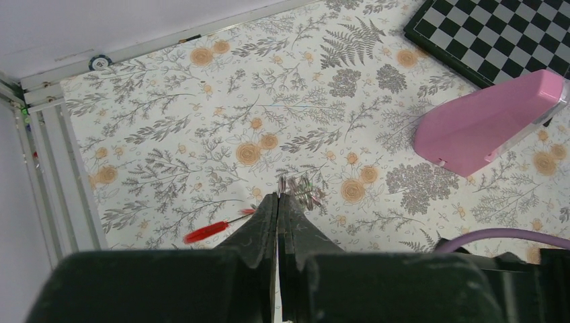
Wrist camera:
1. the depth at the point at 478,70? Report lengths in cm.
54.0 centimetres
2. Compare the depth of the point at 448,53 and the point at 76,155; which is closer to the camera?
the point at 76,155
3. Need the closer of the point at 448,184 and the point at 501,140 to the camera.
the point at 501,140
